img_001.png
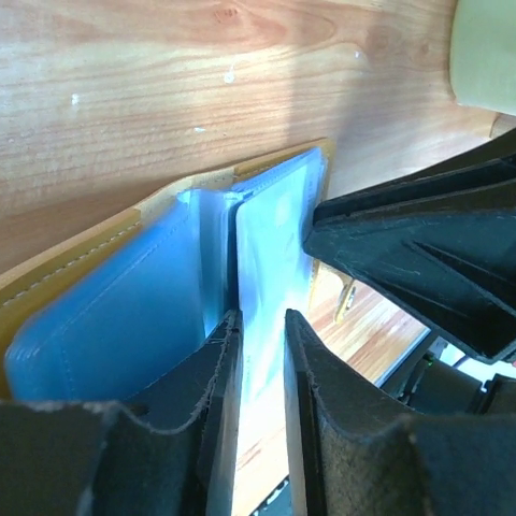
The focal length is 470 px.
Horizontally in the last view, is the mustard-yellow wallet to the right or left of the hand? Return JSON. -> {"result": "left"}
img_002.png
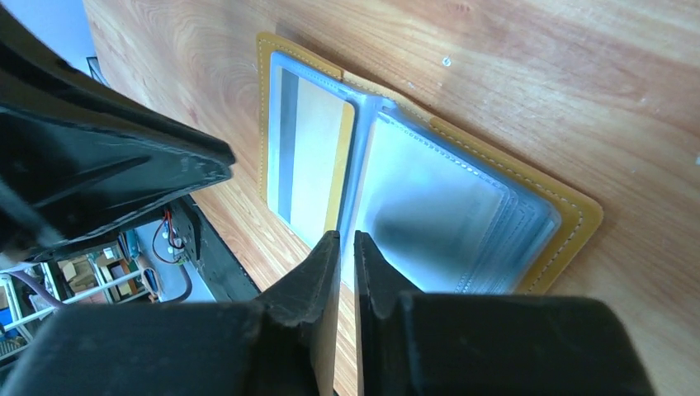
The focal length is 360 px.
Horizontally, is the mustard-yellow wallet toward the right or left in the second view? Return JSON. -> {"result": "right"}
